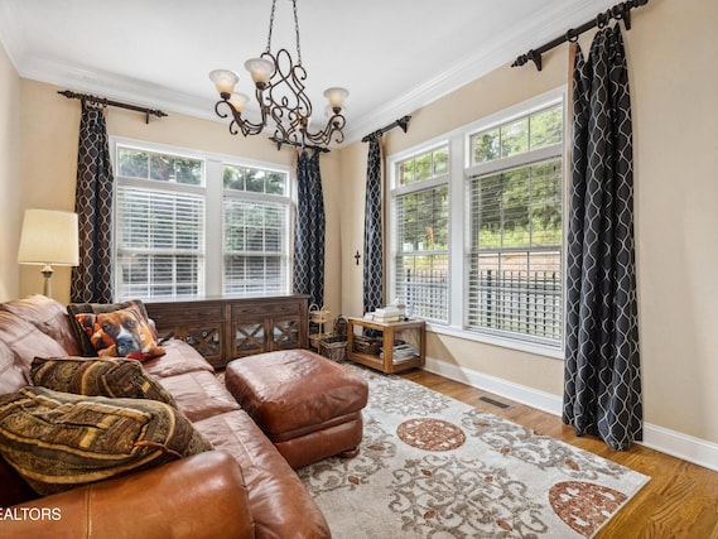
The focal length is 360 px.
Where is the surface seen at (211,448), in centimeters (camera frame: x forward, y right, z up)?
(104, -43, -52)

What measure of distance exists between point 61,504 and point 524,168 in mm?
3348

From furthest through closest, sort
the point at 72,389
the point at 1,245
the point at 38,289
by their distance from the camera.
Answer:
the point at 38,289 > the point at 1,245 > the point at 72,389

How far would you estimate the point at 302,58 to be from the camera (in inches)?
127

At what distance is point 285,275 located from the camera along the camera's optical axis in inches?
189

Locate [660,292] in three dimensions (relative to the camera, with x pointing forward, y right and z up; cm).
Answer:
(230, 186, -14)

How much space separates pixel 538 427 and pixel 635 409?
0.59 meters

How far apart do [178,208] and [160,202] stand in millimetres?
184

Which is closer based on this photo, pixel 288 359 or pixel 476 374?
pixel 288 359

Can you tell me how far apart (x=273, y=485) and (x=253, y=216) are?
378 centimetres

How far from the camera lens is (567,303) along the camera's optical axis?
264 centimetres

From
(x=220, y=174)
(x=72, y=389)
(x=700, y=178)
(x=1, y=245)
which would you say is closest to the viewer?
(x=72, y=389)

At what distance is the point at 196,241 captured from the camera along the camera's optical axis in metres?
4.15

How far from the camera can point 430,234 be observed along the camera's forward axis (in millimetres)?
3927

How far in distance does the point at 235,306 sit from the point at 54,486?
3.19 metres

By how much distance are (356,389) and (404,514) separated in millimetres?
651

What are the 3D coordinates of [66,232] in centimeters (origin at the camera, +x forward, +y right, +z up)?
(274, -225, 28)

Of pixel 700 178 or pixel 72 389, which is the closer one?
pixel 72 389

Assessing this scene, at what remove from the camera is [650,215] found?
233 cm

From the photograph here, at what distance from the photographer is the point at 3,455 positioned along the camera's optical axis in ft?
2.57

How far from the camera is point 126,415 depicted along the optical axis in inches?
32.5

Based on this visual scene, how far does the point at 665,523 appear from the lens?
166cm
